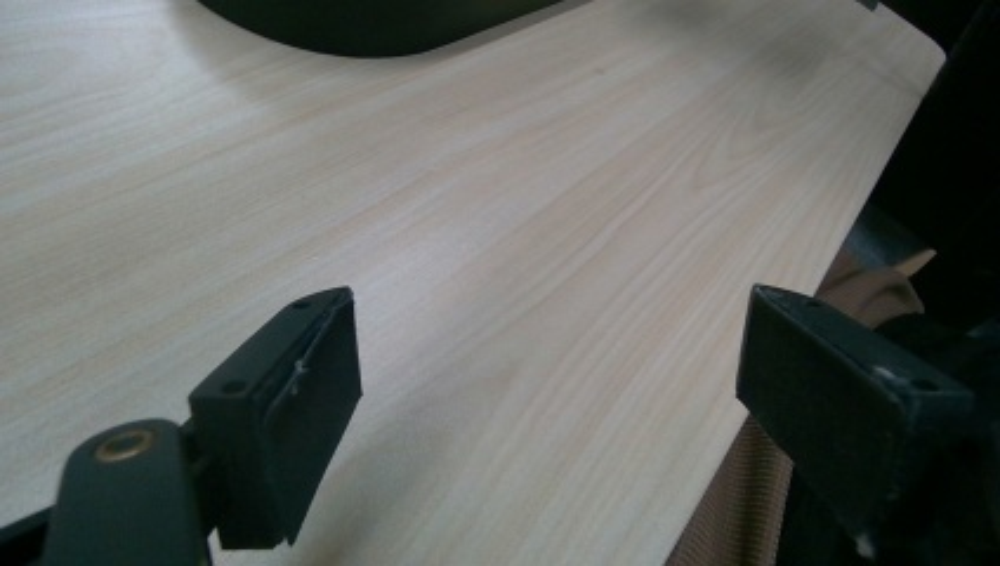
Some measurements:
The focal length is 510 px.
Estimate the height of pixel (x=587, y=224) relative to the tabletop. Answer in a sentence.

Measured up from the tabletop, pixel (x=587, y=224) is at 0.000 meters.

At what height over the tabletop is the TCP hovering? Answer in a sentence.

The fingertips are 0.054 meters off the tabletop.

